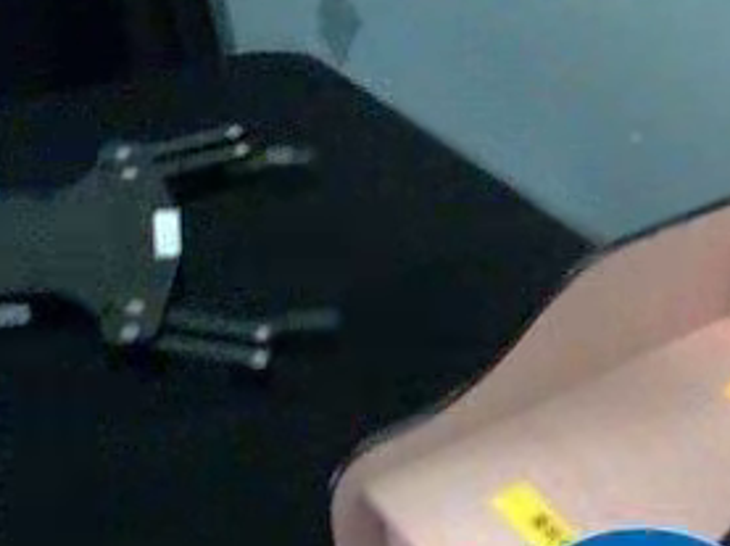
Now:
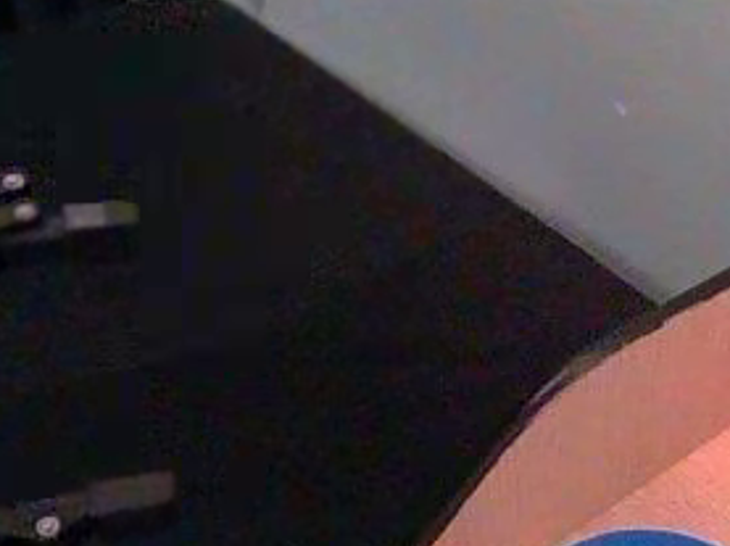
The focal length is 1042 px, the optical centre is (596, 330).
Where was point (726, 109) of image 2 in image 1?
[710, 129]
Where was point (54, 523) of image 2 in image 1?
[265, 331]
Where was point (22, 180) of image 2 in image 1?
[239, 131]
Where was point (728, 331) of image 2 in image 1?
[698, 250]
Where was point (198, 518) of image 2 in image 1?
[313, 415]
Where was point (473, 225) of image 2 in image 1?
[516, 227]
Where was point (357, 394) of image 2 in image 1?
[427, 339]
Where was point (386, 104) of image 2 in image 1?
[446, 138]
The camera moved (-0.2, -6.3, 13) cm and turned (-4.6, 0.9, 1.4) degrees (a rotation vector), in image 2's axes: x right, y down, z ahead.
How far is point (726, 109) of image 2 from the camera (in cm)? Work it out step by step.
Match in image 1: (710, 129)
Lens distortion: small
Corrected for the turn = (710, 129) rotated by (4.6, -0.9, -1.4) degrees = (689, 38)
Disparity in y = 38 − 109 = -71 px
Pixels from centre = 38 − 330 = -292 px
Depth = (focal length × move down − pixels from centre × move ahead) / disparity = (1042 × (-6.3) − (-292) × 13) / (-71) = (-6564.6 − (-3796)) / (-71) = -2768.6 / (-71) = 39.0 cm
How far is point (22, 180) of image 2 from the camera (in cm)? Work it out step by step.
Match in image 1: (239, 131)
Lens distortion: small
Corrected for the turn = (239, 131) rotated by (4.6, -0.9, -1.4) degrees = (208, 51)
Disparity in x = 208 − 22 = 186 px
Pixels from centre = 208 − 596 = -388 px
Depth = (focal length × move right − pixels from centre × move ahead) / disparity = (1042 × (-0.2) − (-388) × 13) / 186 = (-208.4 − (-5044)) / 186 = 4835.6 / 186 = 26.0 cm
